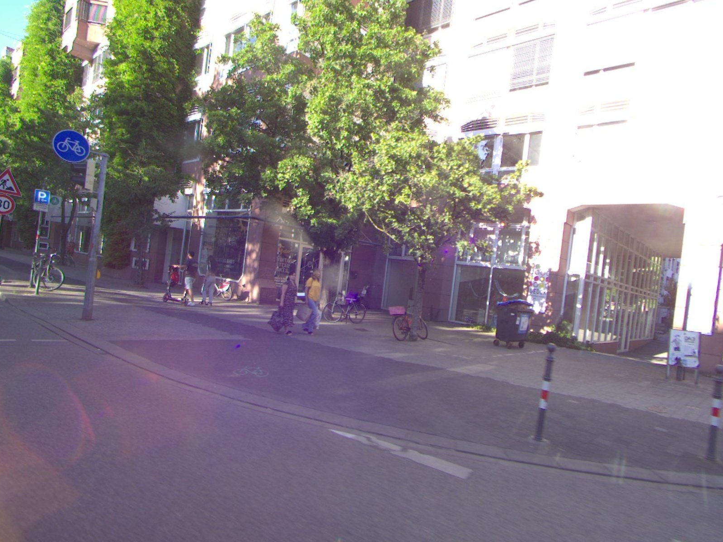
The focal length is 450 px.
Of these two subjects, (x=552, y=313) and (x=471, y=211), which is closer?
(x=471, y=211)

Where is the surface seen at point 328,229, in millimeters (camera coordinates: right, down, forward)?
(-1085, -1311, 14937)

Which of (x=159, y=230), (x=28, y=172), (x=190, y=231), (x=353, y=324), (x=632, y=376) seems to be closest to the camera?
(x=632, y=376)

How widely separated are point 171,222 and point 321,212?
934 centimetres

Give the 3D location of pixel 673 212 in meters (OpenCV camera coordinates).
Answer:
(10.81, -1.94, 14.94)

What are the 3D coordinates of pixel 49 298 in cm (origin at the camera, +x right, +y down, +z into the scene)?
(-809, 71, 1205)

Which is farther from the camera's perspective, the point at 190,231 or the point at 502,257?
the point at 190,231

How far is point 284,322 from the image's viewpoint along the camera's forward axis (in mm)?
11188

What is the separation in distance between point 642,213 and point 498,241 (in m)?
5.41

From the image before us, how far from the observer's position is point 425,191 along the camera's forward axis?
34.7 feet

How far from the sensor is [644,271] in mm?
23208

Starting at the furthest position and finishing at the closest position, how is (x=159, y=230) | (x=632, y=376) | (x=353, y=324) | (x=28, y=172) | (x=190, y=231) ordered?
(x=28, y=172) > (x=190, y=231) > (x=159, y=230) > (x=353, y=324) > (x=632, y=376)

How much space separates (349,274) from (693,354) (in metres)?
14.1

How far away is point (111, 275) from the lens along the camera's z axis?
23.4 m

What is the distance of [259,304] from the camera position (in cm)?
1734

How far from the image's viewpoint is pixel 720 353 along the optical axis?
490 inches

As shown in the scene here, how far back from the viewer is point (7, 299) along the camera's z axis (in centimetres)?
1099

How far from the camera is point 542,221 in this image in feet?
54.3

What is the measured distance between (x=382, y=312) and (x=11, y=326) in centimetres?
1497

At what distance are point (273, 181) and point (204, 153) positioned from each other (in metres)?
1.94

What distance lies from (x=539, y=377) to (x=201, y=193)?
17536 millimetres

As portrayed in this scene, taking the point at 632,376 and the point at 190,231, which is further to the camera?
the point at 190,231

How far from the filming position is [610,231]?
20.0m
